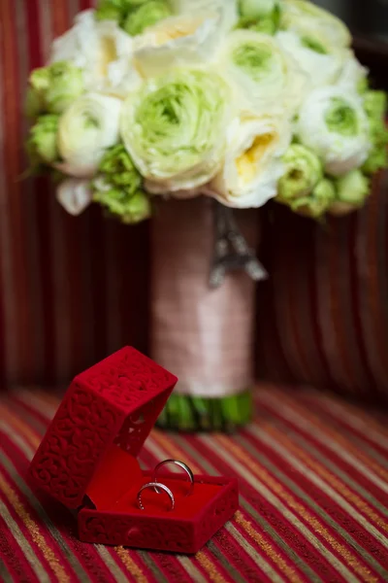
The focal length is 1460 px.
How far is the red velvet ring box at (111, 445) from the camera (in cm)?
78.2
